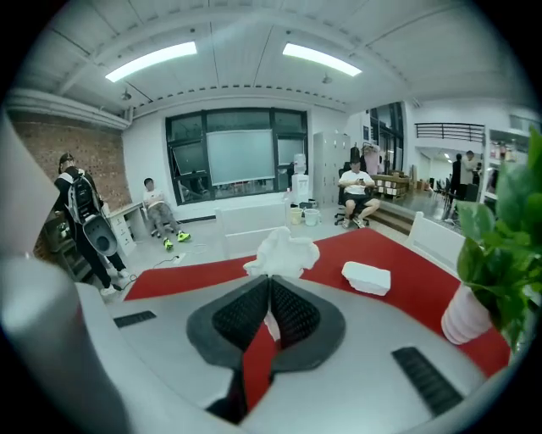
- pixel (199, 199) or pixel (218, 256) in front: Pixel (218, 256)
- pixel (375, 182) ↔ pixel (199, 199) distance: 473 cm
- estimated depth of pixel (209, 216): 295 cm
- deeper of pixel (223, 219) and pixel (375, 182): Pixel (375, 182)
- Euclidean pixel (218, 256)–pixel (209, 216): 168 cm
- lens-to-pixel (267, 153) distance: 304 cm
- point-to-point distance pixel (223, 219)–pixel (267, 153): 292 cm
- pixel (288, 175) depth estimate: 333 cm
